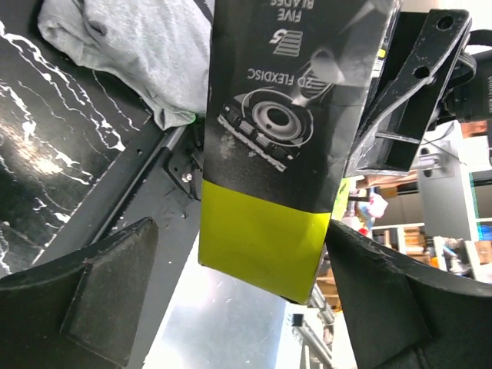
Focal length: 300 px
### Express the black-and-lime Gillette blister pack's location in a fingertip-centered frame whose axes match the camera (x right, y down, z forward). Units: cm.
(1.7, -5.8, -5.5)

